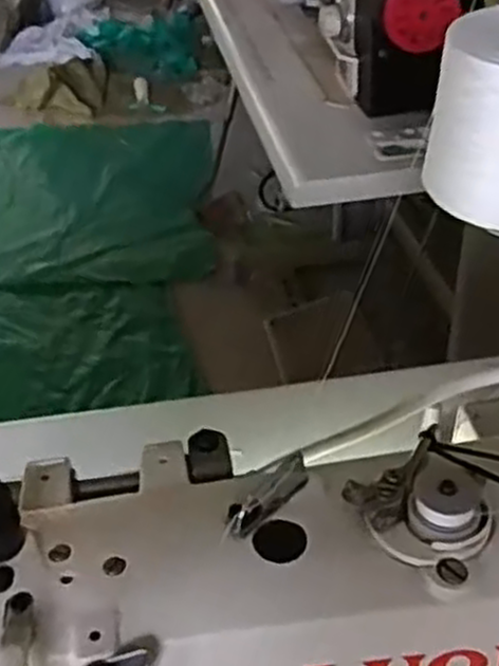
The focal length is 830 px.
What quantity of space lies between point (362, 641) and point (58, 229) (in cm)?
226.8

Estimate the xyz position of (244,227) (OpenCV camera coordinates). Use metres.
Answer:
(-0.014, -0.302, 2.379)

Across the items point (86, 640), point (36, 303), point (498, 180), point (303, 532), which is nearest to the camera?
point (86, 640)

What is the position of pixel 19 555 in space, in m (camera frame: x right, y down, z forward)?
(-0.089, 0.086, 0.323)

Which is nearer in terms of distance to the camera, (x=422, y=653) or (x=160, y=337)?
(x=422, y=653)

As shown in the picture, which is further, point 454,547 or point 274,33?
point 274,33

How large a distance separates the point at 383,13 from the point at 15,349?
3.918 ft

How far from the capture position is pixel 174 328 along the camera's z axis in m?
2.058

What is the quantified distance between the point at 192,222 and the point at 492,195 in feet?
5.732

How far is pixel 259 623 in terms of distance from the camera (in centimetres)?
30.6

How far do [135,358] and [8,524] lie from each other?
5.406ft

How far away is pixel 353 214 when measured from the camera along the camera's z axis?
2.160m

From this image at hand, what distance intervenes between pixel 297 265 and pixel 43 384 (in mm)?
757

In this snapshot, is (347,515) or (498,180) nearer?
(347,515)

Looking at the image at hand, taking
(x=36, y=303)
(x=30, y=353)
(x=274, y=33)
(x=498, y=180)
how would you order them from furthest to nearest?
(x=36, y=303)
(x=30, y=353)
(x=274, y=33)
(x=498, y=180)

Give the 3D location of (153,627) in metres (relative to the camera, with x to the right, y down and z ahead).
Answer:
(-0.035, 0.107, 0.302)

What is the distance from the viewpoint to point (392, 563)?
0.317m

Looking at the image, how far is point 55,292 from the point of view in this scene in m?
2.185

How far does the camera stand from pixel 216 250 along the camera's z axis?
2.316m

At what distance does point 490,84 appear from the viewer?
26.43 inches

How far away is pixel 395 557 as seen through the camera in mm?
318

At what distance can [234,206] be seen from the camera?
2455mm

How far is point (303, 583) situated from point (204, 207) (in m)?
2.209
